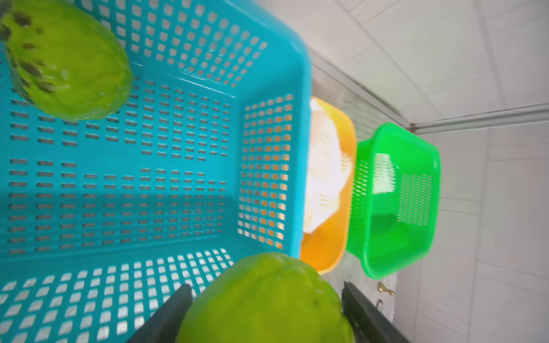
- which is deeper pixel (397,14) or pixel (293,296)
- Pixel (397,14)
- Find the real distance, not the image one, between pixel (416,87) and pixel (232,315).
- 0.579 m
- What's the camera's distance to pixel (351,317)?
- 0.081 m
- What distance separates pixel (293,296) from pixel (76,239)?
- 0.217 m
